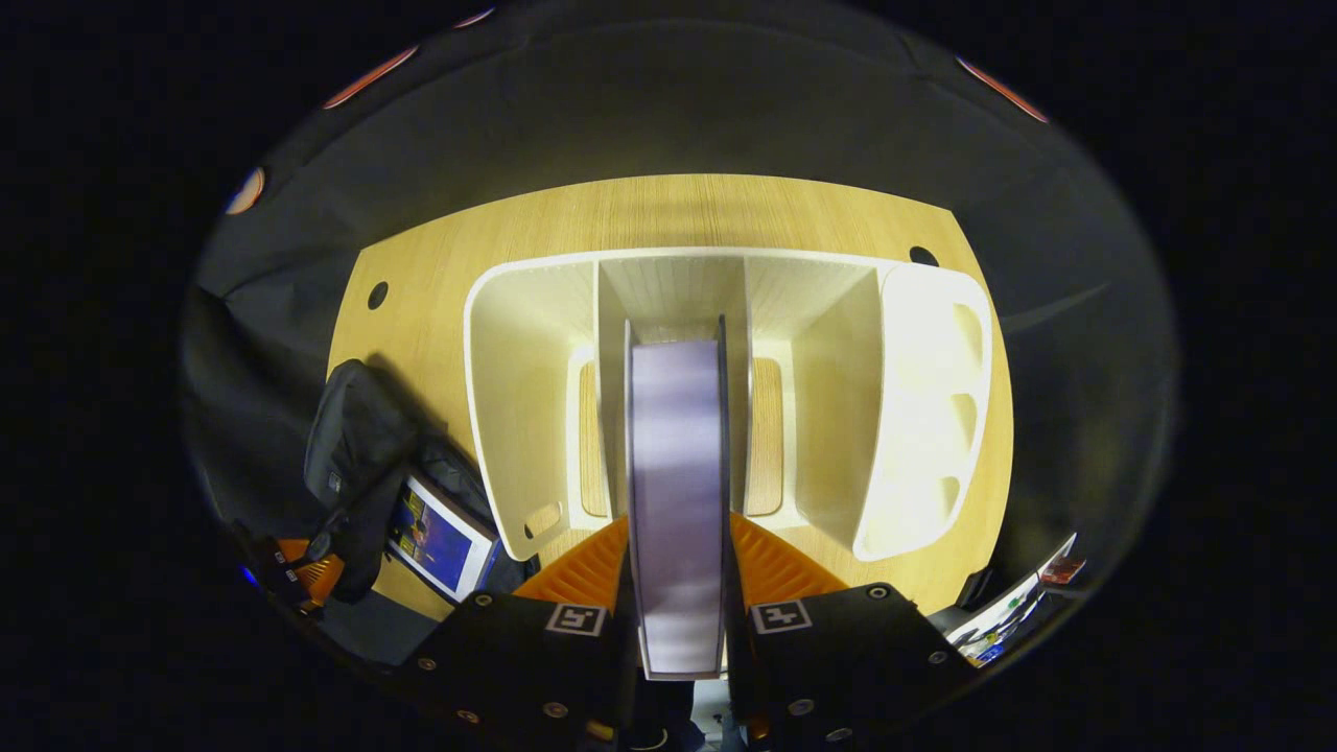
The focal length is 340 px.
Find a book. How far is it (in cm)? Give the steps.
Location: (677, 490)
Edge pixels: (627, 503), (730, 498)
Size in pixels = sqrt((730 - 627)^2 + (503 - 498)^2) = 103 px
Real size ≈ 3.5 cm
Depth = focal length * real size / size in pixels = 340 * 3.5 / 103 = 11.6 cm
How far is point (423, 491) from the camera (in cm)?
28.9
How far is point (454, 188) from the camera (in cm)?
31.7
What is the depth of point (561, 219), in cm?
37.0
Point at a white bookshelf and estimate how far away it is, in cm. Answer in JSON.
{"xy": [522, 418], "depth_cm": 24.6}
